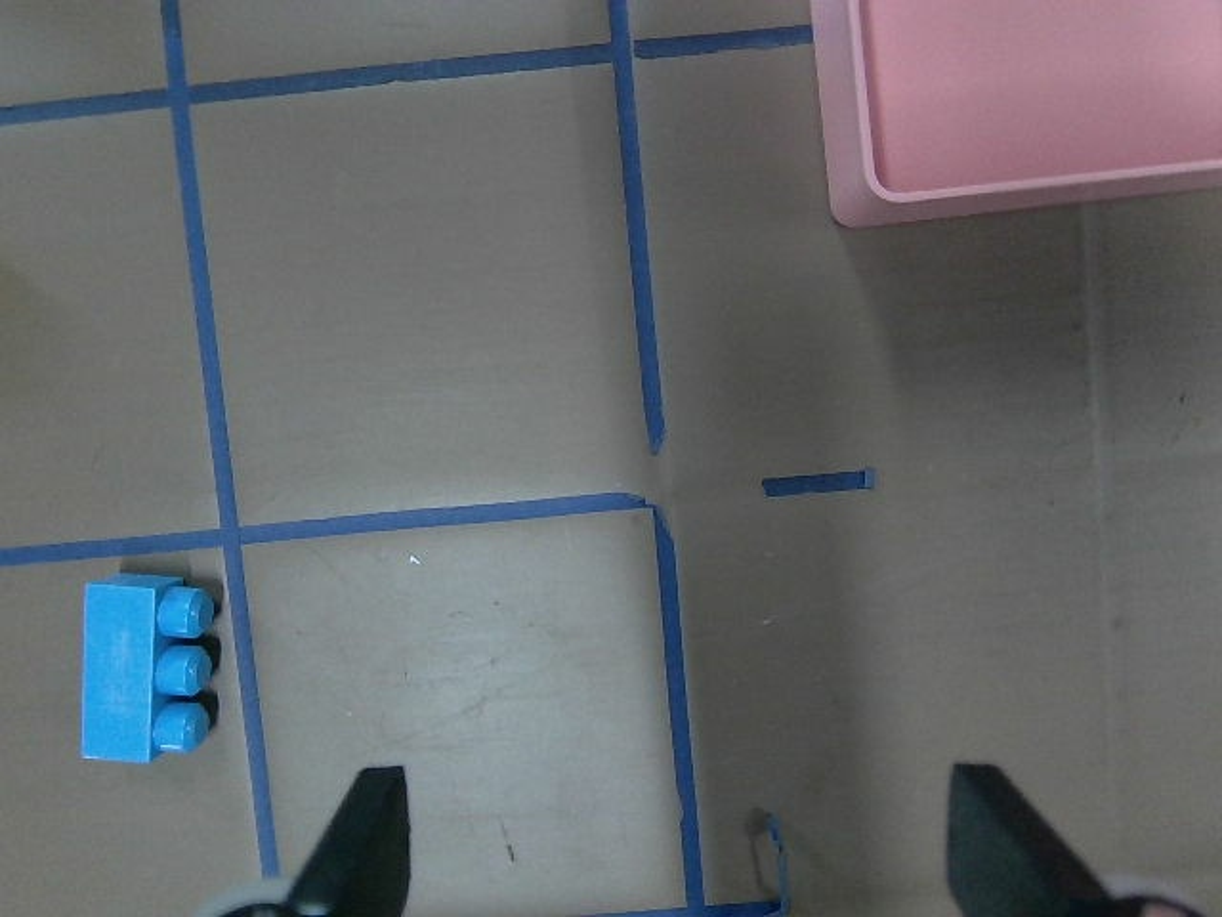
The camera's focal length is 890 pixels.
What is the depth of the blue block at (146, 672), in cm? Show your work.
True size ≈ 10.0 cm
Opposite edges: (145, 761), (149, 576)
Size in pixels = √((149 - 145)² + (761 - 576)²) = 185 px
Depth = focal length × true size / size in pixels = 890 × 10.0 / 185 = 48.1 cm
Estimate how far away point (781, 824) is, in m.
0.516
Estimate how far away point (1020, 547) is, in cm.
49.8
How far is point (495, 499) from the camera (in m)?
0.500
